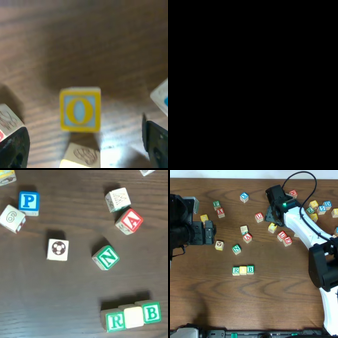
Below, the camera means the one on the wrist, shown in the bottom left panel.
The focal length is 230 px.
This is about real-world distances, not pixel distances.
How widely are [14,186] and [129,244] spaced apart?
0.218 meters

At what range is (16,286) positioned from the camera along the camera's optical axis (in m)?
0.353

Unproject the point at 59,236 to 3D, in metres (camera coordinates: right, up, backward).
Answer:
(-0.040, 0.030, -0.372)

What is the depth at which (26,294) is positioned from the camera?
35.6cm

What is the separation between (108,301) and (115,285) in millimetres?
29

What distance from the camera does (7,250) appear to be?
0.355 meters

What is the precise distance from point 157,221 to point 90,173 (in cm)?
15.0

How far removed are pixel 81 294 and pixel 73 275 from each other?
34 mm

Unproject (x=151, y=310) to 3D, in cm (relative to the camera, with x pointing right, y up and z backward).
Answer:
(10.7, -9.0, -36.1)

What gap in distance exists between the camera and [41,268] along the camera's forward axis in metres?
0.363

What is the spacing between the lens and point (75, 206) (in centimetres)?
38.1

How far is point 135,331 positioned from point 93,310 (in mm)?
80

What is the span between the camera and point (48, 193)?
0.374 metres

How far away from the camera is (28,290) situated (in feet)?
1.168

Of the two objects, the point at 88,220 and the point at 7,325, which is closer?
the point at 7,325

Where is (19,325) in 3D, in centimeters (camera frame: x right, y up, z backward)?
(-9.9, -10.9, -35.0)

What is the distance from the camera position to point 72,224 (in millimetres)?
378

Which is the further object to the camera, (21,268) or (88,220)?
(88,220)

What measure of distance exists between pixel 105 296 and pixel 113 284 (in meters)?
0.024

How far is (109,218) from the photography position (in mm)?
391

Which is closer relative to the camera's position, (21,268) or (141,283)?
(21,268)

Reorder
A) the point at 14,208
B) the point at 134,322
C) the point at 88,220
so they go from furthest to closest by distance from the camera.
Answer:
the point at 88,220
the point at 134,322
the point at 14,208

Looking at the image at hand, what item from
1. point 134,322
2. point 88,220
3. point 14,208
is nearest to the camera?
point 14,208
